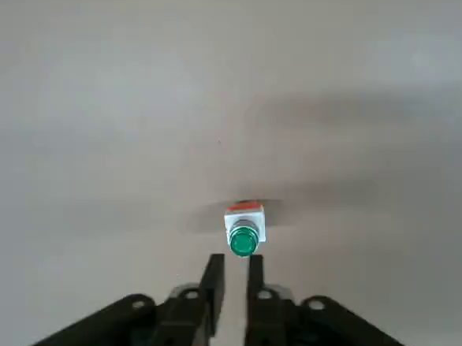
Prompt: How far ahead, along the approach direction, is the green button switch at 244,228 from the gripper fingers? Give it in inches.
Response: Around 4.2 inches.

